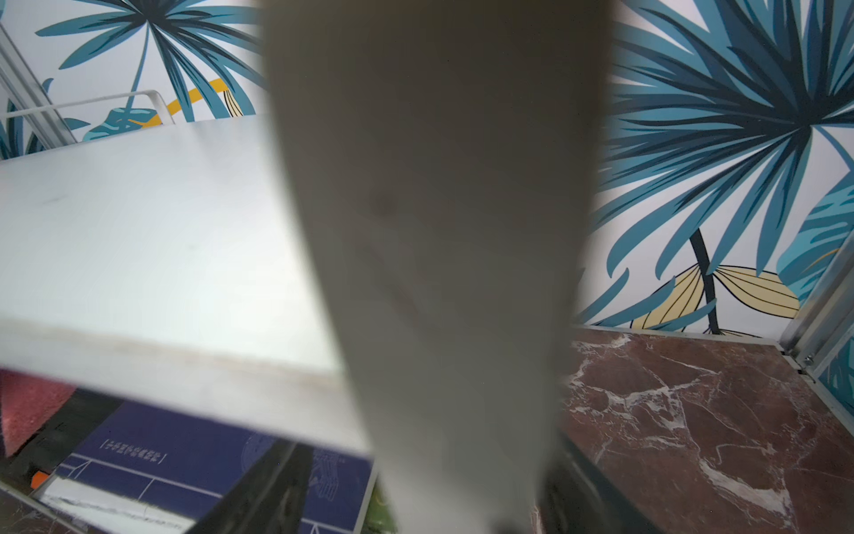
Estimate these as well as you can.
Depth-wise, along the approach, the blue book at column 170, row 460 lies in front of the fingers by 4.1 centimetres.
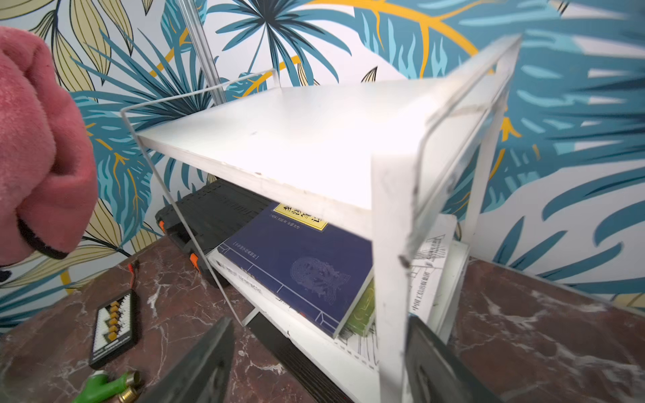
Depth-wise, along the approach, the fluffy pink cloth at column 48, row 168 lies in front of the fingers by 8.1 centimetres.
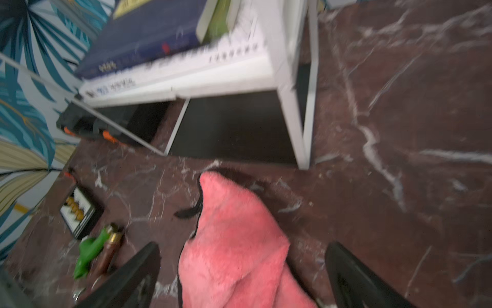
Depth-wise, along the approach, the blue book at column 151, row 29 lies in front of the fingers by 12.6 centimetres.
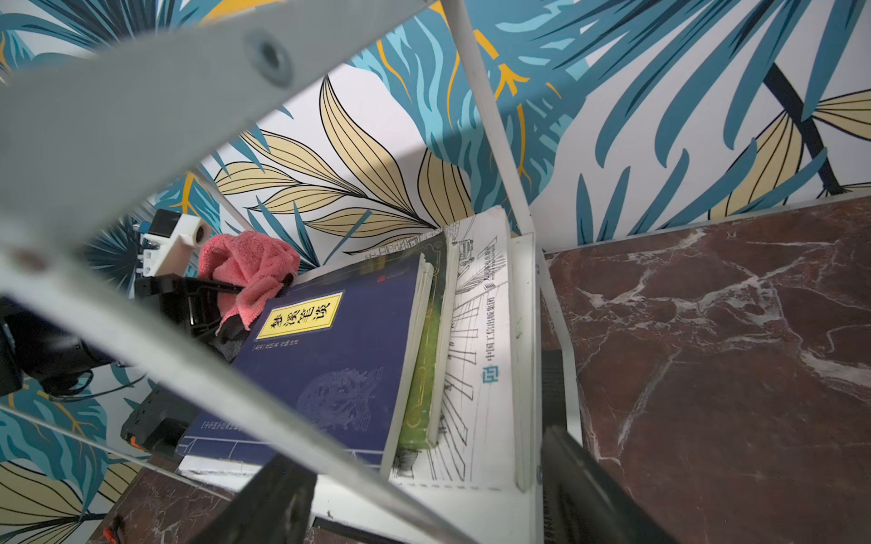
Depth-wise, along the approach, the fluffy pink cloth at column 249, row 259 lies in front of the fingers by 23.6 centimetres.
